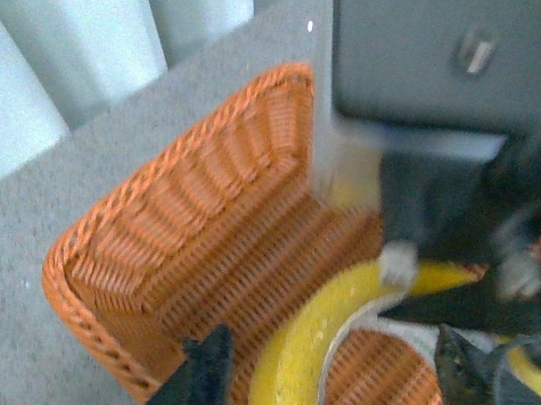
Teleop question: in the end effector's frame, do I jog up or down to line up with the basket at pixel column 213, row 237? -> Down
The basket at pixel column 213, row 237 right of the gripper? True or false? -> False
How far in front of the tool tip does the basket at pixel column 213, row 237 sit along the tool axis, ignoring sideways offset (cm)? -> ~20.5 cm
